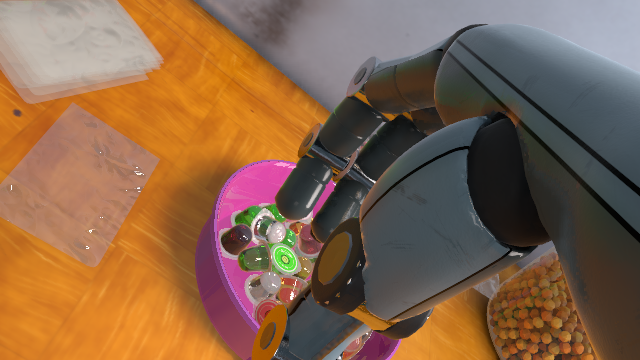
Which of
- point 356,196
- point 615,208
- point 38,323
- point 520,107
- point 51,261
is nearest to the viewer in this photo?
point 615,208

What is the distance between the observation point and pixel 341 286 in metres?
0.129

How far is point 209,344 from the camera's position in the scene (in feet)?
1.606

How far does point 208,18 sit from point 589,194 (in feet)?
2.443

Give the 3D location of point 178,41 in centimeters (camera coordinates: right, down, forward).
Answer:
(-16.9, -16.5, 69.7)

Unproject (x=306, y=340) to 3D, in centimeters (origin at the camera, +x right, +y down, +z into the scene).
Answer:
(-0.3, 4.0, 14.7)

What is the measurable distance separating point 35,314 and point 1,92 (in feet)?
0.668

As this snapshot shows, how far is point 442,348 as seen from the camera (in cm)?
68.6

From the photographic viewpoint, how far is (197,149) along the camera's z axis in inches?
24.15

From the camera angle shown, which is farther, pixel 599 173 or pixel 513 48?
pixel 513 48

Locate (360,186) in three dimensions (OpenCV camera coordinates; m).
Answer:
(0.016, 0.003, 0.230)

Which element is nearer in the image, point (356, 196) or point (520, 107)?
point (520, 107)

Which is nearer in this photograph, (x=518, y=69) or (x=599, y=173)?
(x=599, y=173)

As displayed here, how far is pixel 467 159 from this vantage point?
0.110 metres

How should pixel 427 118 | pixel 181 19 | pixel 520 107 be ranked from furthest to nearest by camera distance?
pixel 181 19, pixel 427 118, pixel 520 107

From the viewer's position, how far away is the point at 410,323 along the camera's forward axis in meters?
0.135

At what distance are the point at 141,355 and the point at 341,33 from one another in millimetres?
477

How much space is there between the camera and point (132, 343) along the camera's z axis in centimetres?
44.7

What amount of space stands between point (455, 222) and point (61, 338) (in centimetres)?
38.6

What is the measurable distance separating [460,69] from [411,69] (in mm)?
38

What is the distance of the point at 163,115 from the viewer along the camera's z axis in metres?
0.610

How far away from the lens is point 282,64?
2.623 feet

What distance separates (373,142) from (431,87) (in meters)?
0.065
